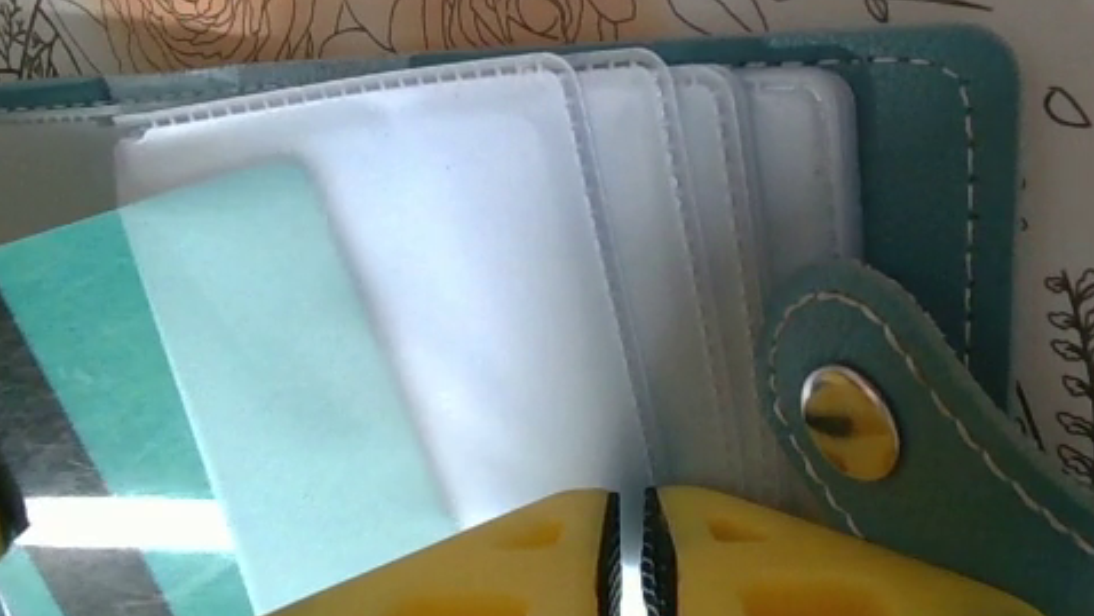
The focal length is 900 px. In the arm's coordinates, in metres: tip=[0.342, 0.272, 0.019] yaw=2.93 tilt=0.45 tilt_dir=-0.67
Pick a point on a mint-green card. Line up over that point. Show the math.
Mint-green card: at (92, 397)
Going straight down, the gripper lands at: (638, 527)
Error right in the picture: about -0.062 m
Error up in the picture: about 0.010 m
Picture right, in the arm's axes = (cos(yaw), sin(yaw)) = (cos(2.93), sin(2.93)) = (-0.978, 0.210)
Picture up, in the arm's axes = (-sin(yaw), cos(yaw)) = (-0.210, -0.978)
Move = error right * picture right + error up * picture up = -0.062 * (-0.978, 0.210) + 0.010 * (-0.210, -0.978) = (0.059, -0.023) m
Target = tip + move = (0.342, 0.272) + (0.059, -0.023) = (0.401, 0.249) m
Distance to move = sqrt(0.059^2 + (-0.023)^2) = 0.063 m
Already lined up (within 0.02 m)? 0.063 >= 0.02, so no
